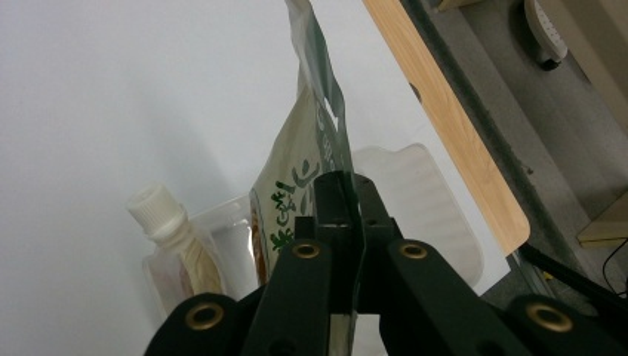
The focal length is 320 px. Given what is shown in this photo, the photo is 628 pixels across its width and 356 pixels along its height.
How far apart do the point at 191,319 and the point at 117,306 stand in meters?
0.25

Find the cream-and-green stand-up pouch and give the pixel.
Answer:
(304, 184)

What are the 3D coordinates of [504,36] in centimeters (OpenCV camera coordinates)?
(91.1, -67.3, 152.4)

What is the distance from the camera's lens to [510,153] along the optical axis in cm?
131.5

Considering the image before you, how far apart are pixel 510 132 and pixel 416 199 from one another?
1288 mm

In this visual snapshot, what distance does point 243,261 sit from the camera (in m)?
0.29

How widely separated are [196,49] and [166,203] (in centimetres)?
25.8

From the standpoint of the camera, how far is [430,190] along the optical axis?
293 mm

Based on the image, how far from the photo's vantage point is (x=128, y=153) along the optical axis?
0.28 meters

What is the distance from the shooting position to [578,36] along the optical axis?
1.07 meters

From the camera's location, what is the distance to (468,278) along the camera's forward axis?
0.892 feet

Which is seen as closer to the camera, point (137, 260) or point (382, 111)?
point (137, 260)

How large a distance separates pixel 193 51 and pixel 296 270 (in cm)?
33.2

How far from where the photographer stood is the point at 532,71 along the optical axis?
1.51 meters

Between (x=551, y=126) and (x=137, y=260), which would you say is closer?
(x=137, y=260)

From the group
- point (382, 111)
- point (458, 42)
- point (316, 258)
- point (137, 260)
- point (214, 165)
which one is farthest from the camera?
point (458, 42)

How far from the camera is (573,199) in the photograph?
1355 millimetres

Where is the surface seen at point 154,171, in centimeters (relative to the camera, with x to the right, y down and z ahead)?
(-14.2, -0.6, 28.8)
